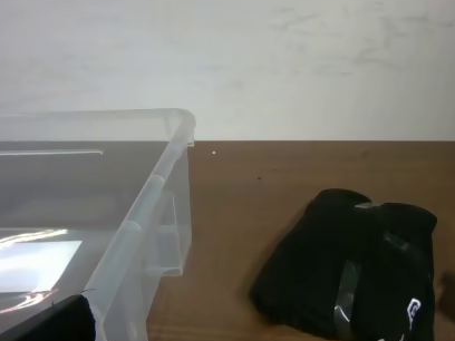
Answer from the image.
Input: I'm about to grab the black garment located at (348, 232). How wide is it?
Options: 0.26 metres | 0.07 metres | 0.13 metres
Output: 0.13 metres
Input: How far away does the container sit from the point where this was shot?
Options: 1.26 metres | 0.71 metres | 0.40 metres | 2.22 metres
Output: 0.40 metres
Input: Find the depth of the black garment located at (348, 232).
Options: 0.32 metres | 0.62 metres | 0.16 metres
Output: 0.32 metres
